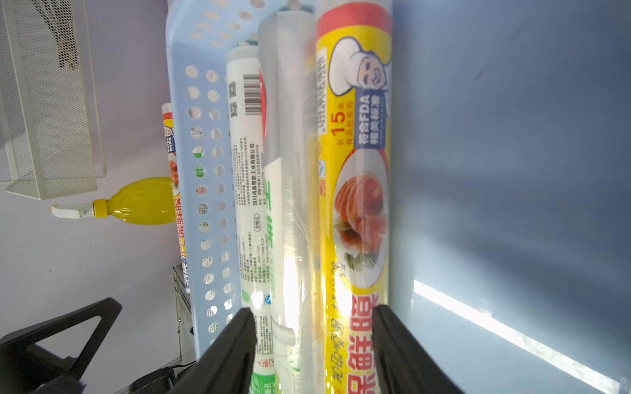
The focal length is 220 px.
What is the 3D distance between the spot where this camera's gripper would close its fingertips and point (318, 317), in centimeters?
5.5

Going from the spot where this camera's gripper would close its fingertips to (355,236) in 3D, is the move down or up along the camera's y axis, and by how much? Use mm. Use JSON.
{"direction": "up", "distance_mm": 30}

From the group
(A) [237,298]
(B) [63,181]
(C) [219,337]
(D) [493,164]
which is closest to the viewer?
(C) [219,337]

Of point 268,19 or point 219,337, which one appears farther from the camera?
point 268,19

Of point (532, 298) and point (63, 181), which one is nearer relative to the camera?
point (532, 298)

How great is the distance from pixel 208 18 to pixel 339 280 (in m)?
0.171

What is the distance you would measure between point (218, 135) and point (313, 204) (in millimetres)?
109

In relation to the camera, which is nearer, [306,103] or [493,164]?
[493,164]

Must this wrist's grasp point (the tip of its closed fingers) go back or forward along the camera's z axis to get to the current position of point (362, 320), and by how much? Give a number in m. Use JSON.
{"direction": "forward", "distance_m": 0.022}

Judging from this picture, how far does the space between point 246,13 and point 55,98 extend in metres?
0.375

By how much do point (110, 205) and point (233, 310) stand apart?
33.5 centimetres

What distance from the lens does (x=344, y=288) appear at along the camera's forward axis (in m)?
0.117

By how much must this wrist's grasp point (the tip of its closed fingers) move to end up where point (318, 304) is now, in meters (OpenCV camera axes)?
(0.004, 0.017, 0.048)

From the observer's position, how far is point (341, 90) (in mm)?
106

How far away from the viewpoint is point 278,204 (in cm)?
14.2

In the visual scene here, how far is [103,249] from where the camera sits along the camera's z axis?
48.8cm

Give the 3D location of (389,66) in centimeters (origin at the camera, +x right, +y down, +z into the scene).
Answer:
(3.7, -5.6, 10.6)

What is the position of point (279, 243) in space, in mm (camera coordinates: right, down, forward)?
(-21, 31, 144)

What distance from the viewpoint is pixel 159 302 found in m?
0.595

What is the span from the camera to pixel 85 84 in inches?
13.73

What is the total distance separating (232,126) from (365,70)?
4.40 inches

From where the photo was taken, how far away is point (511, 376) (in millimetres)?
103

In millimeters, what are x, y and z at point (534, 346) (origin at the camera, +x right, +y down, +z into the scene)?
(97, 63, 96)

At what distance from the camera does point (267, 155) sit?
0.145 meters

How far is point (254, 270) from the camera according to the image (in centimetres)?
18.0

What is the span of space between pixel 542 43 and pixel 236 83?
165 millimetres

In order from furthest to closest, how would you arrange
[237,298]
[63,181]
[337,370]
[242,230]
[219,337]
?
[63,181]
[237,298]
[242,230]
[337,370]
[219,337]
